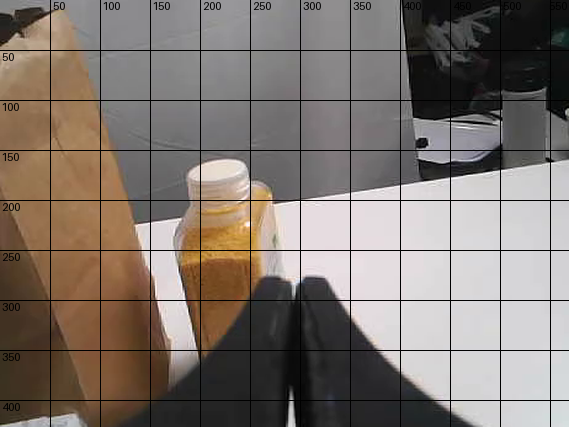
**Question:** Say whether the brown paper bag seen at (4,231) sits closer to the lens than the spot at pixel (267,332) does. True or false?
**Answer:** False.

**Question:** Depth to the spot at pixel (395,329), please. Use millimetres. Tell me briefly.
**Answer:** 474 mm, roughly.

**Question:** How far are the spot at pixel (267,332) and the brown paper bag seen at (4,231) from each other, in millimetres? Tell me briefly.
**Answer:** Looks like 229 mm.

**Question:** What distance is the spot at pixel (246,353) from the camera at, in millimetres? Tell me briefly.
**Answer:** Approximately 86 mm.

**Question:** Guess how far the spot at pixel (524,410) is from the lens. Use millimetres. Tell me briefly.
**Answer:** 386 mm from the camera.

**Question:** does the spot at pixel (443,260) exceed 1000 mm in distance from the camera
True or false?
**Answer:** False.

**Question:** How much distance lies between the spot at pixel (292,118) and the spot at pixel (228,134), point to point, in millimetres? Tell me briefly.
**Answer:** 118 mm

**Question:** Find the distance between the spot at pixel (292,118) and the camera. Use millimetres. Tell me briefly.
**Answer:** 1013 mm or so.

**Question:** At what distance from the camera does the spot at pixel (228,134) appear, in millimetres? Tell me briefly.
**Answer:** Around 1047 mm.

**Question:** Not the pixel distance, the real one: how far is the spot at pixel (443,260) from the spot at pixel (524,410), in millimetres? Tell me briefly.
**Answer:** Just about 184 mm.

